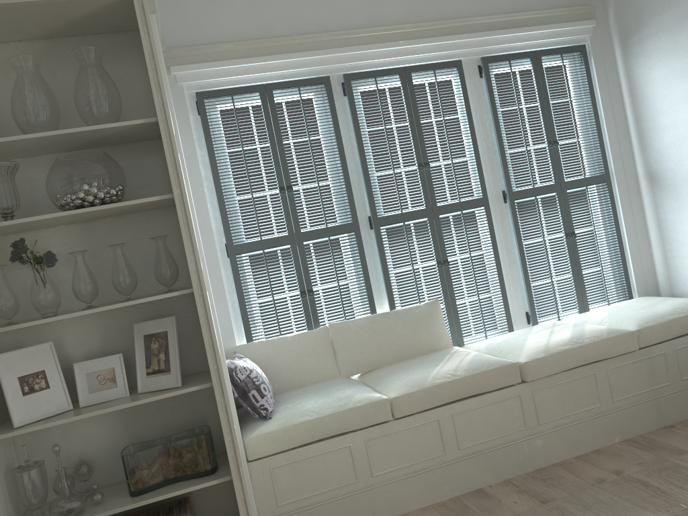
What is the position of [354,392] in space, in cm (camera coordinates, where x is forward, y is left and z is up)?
(324, -6, -73)

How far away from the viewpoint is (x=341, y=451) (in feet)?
10.0

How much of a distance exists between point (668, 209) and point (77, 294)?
12.8 ft

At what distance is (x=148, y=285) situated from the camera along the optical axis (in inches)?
110

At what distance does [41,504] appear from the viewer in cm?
245

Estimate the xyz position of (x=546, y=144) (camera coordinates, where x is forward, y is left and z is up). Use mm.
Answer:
(4288, -1458, 815)

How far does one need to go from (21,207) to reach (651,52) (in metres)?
4.04

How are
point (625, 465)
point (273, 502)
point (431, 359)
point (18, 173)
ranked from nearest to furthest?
point (18, 173) < point (273, 502) < point (625, 465) < point (431, 359)

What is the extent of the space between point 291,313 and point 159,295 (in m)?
1.47

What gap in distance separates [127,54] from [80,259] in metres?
0.99

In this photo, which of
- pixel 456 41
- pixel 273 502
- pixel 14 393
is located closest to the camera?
pixel 14 393

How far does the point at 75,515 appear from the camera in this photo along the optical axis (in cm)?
240

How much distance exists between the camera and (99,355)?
8.95ft

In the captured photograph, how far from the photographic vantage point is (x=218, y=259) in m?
3.68

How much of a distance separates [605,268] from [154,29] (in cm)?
342

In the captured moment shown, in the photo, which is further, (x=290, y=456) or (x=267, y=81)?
(x=267, y=81)

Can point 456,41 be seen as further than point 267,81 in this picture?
Yes

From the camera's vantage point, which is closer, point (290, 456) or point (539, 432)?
point (290, 456)

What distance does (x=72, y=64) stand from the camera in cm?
273

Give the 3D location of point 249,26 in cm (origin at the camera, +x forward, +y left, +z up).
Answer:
(377, 60, 146)

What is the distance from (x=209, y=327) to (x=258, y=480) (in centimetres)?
93

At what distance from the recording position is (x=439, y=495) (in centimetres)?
318

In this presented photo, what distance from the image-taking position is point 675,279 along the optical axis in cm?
432
